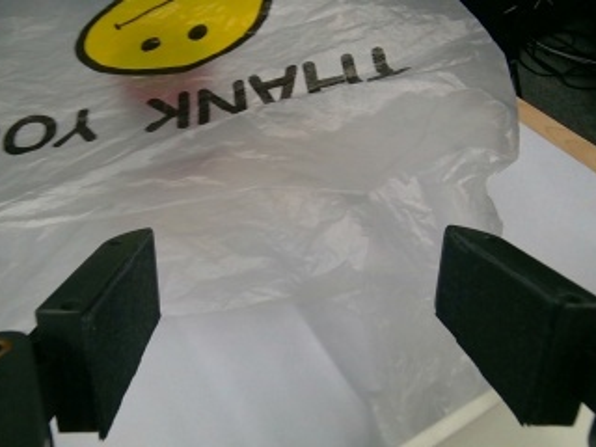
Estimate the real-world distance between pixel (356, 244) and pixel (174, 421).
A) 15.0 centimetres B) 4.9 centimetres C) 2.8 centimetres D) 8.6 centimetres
A

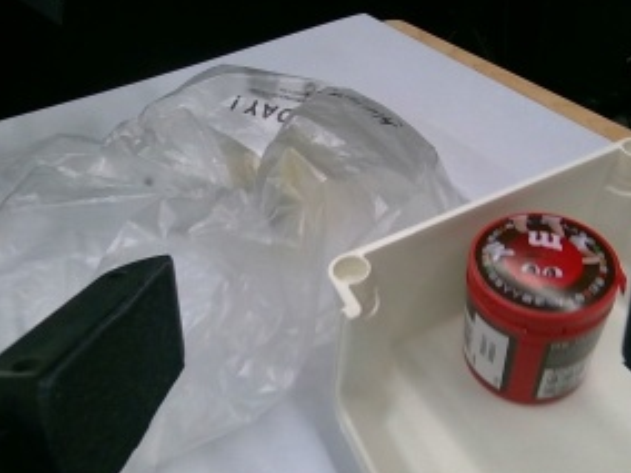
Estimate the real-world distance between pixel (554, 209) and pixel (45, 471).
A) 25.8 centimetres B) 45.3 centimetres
A

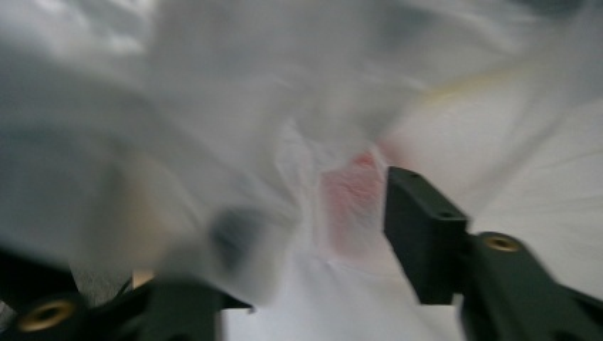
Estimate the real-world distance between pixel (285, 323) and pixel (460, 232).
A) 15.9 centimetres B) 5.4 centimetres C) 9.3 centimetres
A

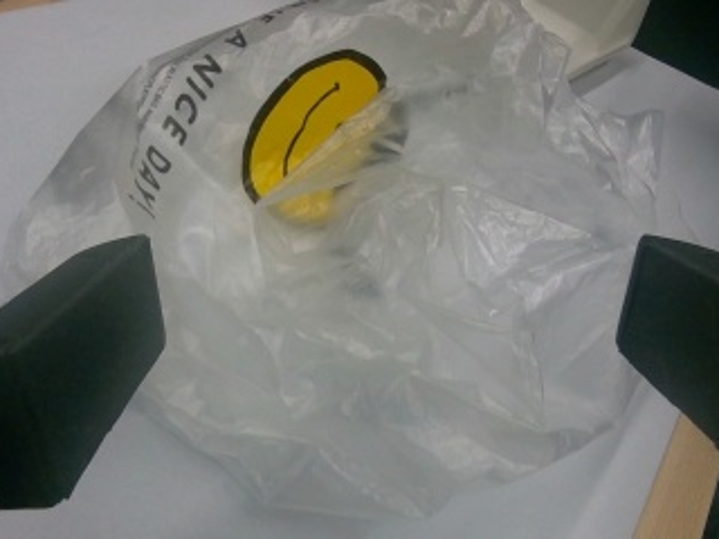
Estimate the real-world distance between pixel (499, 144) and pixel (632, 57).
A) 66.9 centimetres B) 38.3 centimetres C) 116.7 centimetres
B

